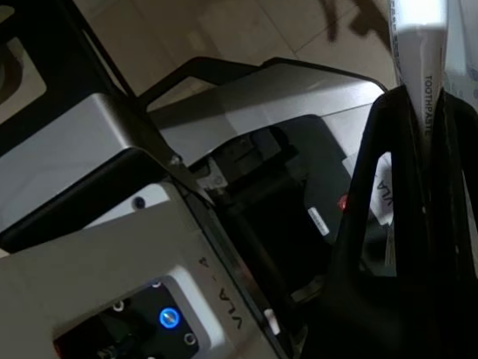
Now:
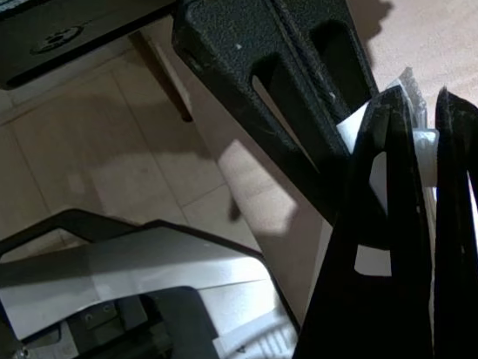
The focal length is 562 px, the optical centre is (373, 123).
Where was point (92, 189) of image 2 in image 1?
[212, 45]
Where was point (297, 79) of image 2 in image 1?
moved
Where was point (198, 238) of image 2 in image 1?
[315, 69]
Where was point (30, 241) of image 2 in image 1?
[167, 91]
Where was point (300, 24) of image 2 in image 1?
moved
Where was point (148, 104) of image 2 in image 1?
out of view
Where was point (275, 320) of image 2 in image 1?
hidden
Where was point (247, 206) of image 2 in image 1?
out of view
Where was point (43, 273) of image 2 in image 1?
[183, 115]
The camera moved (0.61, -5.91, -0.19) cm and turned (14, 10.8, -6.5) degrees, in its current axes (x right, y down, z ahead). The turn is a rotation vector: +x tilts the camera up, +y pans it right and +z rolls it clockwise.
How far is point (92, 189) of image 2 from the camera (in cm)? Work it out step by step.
Same point in image 1: (212, 45)
Lens distortion: small
Without the rotation = (212, 45) rotated by (-14, -10.8, 6.5) degrees = (94, 157)
Disparity in y = 157 - 189 = -32 px
Pixels from centre = 157 - 123 = 34 px
Depth = (focal length · move down - pixels from centre · move ahead) / disparity = (562 · (-5.91) - 34 · (-0.19)) / (-32) = (-3321.42 - (-6.46)) / (-32) = -3314.96 / (-32) = 103.6 cm
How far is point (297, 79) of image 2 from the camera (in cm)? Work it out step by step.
Same point in image 1: it moved, so can't triangulate
Depth ≈ 12.7 cm
